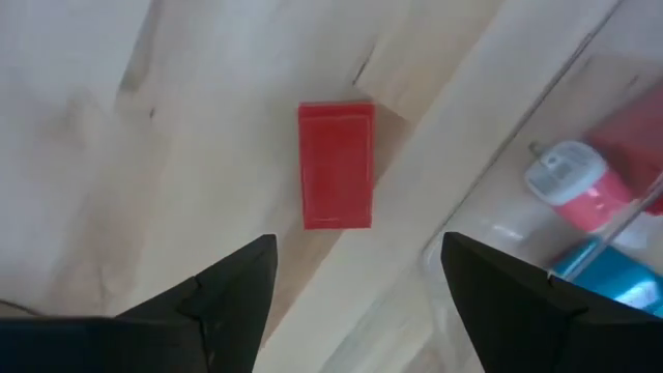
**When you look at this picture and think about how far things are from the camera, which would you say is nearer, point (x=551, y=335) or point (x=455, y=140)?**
point (x=551, y=335)

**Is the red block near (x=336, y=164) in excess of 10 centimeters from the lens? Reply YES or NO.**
YES

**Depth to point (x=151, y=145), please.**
roughly 17.2 centimeters

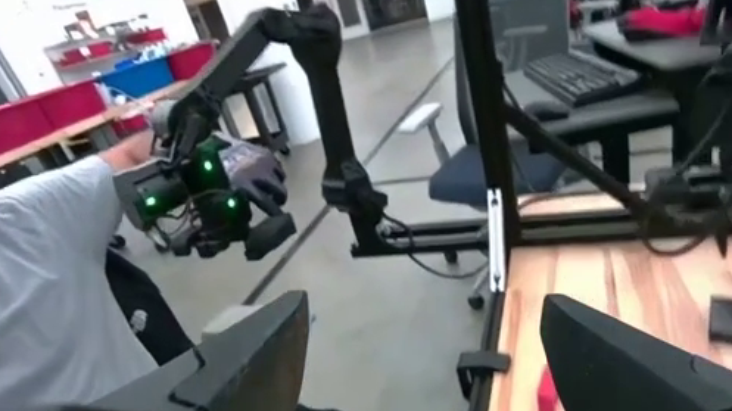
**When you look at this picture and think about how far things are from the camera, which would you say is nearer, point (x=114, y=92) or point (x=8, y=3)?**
point (x=114, y=92)

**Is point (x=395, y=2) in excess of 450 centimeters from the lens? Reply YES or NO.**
YES

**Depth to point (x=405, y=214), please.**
roughly 291.8 centimeters

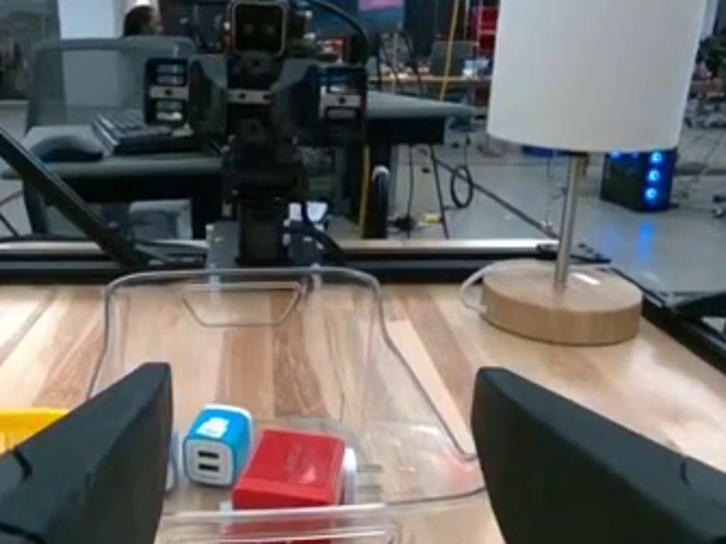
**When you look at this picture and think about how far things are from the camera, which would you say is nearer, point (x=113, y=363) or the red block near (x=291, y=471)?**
the red block near (x=291, y=471)

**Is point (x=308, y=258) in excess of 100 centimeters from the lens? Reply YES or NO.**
NO

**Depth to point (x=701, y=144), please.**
roughly 558.7 centimeters

